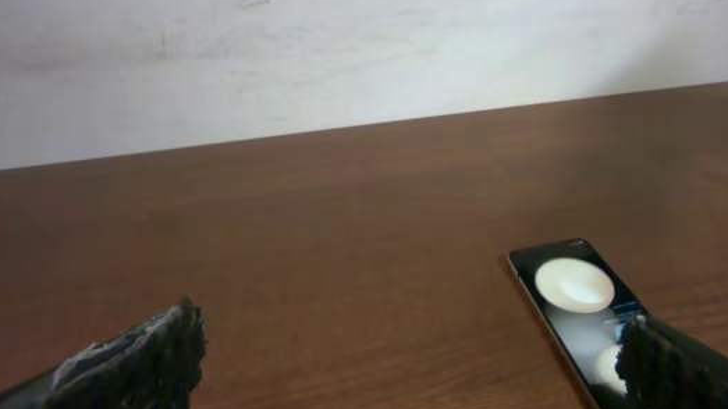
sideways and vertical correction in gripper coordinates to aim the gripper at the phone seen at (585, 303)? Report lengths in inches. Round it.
right by 5, down by 6
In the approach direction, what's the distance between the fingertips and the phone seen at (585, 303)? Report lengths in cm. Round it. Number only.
18
